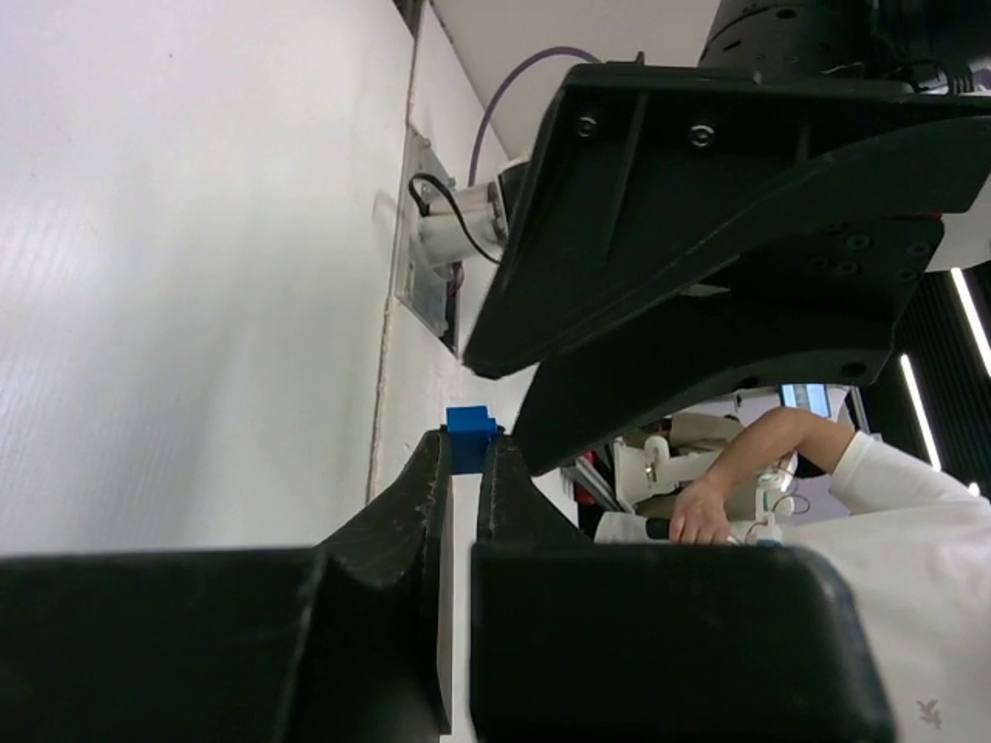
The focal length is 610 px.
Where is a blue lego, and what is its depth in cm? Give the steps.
Pixel: (473, 429)
Edges: (471, 408), (474, 473)
Apparent size = sqrt((474 - 471)^2 + (473 - 408)^2) = 65 px
Physical size: about 1.5 cm
Distance = focal length * physical size / apparent size = 610 * 1.5 / 65 = 14.1 cm
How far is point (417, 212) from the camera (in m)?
0.58
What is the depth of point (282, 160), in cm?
41.0
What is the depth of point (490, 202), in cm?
55.9
